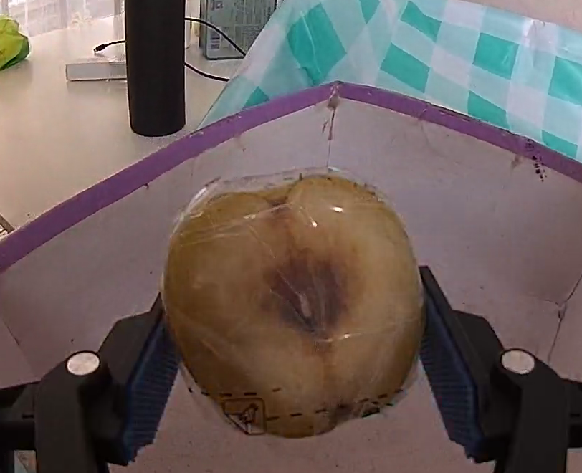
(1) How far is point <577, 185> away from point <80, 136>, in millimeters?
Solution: 484
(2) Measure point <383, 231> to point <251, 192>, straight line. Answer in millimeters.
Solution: 32
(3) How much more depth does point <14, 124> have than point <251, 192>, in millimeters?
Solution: 363
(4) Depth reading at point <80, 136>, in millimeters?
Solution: 450
